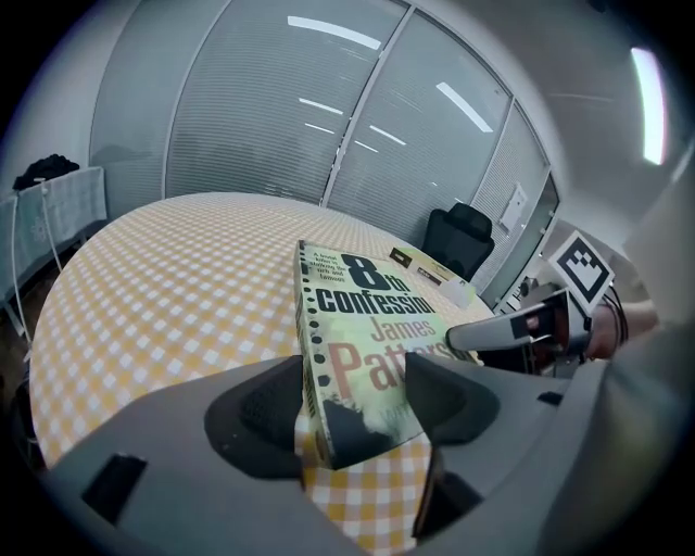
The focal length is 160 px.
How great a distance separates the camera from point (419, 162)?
0.904 meters

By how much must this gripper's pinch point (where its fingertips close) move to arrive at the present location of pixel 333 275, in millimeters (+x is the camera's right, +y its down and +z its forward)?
(-26, -56, 81)

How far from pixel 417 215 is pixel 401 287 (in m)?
1.095

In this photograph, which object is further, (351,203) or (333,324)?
(351,203)

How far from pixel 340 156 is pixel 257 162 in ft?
1.550

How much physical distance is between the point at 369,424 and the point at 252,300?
0.155 metres

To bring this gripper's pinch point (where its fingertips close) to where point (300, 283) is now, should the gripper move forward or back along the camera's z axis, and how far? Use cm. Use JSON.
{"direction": "forward", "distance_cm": 4.8}

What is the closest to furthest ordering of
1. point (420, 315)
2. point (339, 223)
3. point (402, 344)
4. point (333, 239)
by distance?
1. point (402, 344)
2. point (420, 315)
3. point (333, 239)
4. point (339, 223)

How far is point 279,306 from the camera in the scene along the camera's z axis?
167 millimetres

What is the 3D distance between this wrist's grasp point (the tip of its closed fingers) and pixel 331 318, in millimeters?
38

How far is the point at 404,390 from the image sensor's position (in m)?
0.088

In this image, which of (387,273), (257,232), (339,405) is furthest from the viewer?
(257,232)

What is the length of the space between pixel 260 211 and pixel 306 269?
13.89 inches

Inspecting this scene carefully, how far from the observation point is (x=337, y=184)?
0.912 meters

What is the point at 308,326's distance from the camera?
0.116 metres

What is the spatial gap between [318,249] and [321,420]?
20.8 cm

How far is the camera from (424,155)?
88.0 cm

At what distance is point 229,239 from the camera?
0.239 m

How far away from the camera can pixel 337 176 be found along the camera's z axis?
88.8 centimetres

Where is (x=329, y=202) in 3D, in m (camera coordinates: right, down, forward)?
(-0.125, -0.467, 0.966)

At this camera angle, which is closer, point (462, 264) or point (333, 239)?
point (333, 239)

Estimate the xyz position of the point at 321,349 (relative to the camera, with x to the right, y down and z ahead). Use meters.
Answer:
(-0.019, 0.050, 0.108)

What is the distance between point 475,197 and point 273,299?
1.613 m

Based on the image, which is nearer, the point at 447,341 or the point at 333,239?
the point at 447,341

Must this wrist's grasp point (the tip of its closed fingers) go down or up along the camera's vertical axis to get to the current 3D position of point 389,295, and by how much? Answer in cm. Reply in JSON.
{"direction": "up", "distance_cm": 3.0}

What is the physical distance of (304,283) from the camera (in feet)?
0.516

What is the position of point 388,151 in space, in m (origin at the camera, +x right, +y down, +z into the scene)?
(0.236, -0.771, 0.844)
